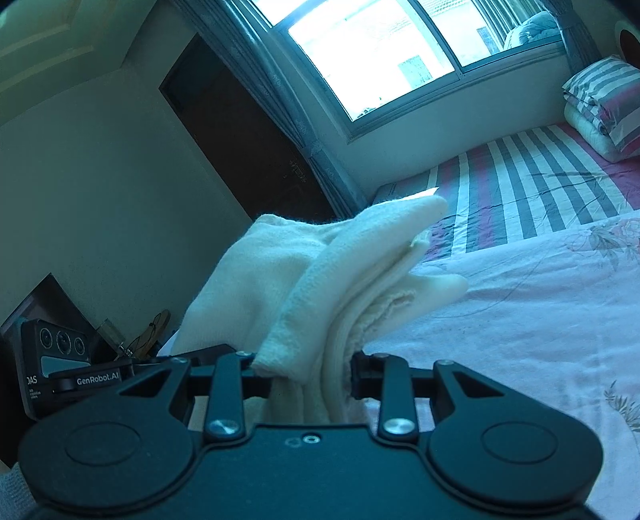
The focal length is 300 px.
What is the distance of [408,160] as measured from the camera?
1.771 metres

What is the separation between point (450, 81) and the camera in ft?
4.415

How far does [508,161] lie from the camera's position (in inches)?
45.60

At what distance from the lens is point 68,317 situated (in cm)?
135.5

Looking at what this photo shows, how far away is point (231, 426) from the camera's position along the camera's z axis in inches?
2.37

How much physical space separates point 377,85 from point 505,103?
830 millimetres

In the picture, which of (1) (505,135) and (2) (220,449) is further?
(1) (505,135)

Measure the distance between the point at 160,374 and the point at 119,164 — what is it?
2.525 metres

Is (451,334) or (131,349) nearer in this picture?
(451,334)

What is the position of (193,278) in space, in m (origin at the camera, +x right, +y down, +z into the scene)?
(-0.969, 0.036, 2.287)

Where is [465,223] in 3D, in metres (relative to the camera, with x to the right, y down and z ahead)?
(0.573, -0.191, 1.013)

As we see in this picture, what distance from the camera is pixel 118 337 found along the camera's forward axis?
1689 mm

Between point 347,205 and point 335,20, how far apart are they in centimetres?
129.9

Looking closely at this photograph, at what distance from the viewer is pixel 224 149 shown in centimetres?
230.4

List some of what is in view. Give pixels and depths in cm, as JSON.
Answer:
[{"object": "flowery bed sheet", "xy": [520, 303], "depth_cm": 29.1}]

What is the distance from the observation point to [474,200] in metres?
1.102

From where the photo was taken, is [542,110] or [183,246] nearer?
[542,110]

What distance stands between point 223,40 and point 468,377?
2.213 m
